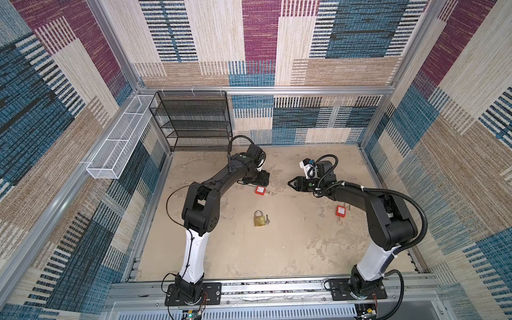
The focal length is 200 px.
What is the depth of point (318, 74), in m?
0.946
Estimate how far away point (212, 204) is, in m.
0.548
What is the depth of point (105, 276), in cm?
73.6
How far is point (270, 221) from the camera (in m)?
0.930
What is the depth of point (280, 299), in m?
0.732
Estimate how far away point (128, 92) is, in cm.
91.4
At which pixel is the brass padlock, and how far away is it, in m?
(259, 221), 0.914 m
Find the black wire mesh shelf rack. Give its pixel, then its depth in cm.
(190, 120), 112.7 cm
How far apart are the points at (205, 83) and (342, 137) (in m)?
0.853
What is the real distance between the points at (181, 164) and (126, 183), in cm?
32.6
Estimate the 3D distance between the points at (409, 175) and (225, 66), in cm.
95.4
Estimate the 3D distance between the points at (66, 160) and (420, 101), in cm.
127.9
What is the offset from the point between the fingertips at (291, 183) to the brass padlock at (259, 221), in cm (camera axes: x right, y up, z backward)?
-15.1, -16.7, 4.9
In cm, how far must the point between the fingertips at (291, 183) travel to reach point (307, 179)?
10.7
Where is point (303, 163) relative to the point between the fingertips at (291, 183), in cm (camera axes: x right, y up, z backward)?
4.8, 9.6, 5.3
